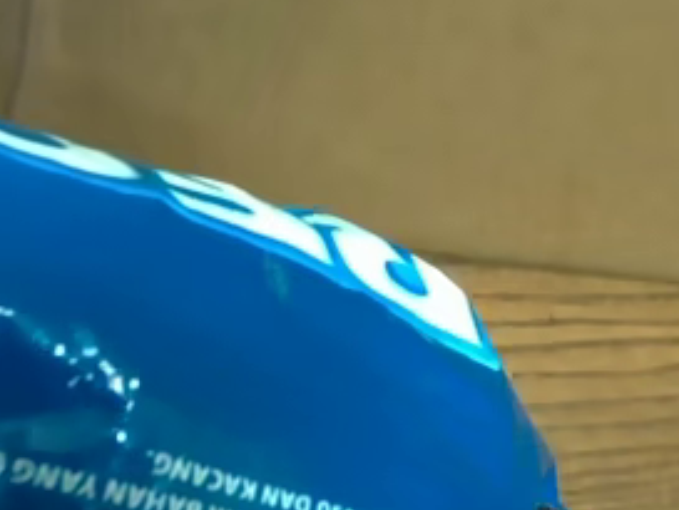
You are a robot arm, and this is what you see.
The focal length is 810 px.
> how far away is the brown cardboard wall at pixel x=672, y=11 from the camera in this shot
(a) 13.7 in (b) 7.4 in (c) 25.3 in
(b)
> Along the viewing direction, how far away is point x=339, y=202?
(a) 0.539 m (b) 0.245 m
(b)
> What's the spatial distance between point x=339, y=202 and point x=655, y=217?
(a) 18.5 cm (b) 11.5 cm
(b)
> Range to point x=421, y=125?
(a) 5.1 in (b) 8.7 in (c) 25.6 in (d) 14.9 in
(b)
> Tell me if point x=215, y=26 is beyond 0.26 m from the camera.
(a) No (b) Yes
(a)
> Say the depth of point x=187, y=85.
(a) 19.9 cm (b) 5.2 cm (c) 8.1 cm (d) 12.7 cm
(a)
